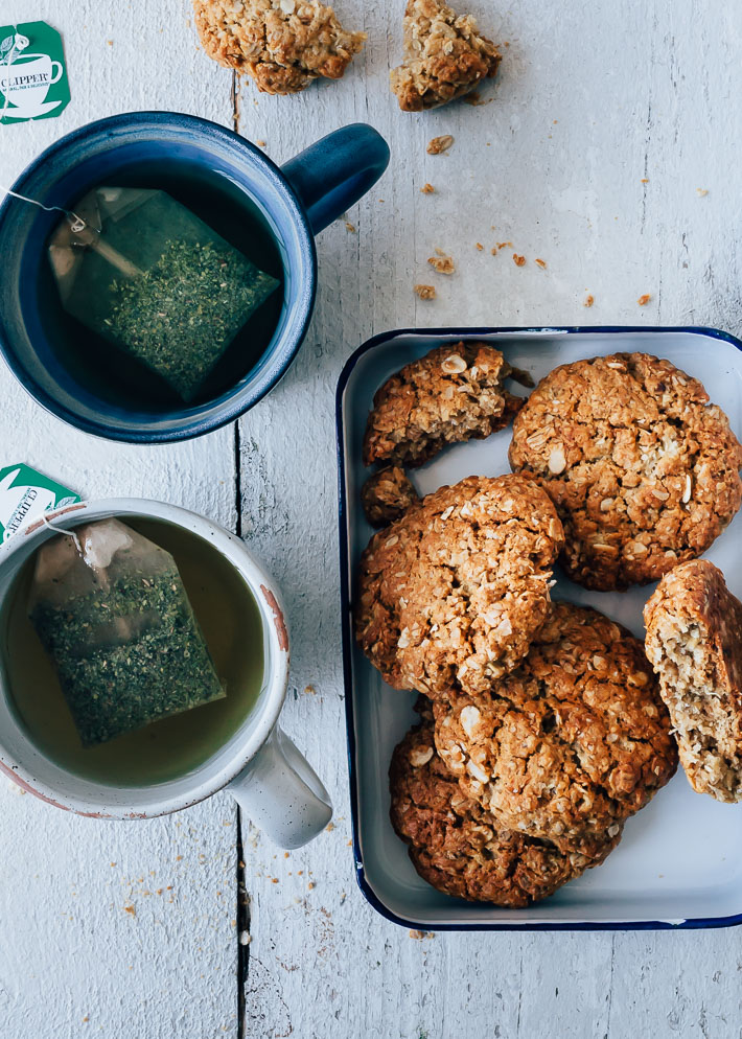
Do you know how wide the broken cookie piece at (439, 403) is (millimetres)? approx. 29 mm
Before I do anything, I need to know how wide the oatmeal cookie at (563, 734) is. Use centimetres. approx. 6.9 cm
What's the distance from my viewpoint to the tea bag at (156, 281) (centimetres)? approx. 41.2 cm
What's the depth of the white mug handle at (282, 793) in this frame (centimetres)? approx. 39.6 cm
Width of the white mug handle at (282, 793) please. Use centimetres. approx. 3.1 cm
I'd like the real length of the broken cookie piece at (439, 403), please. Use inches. approx. 2.1 in
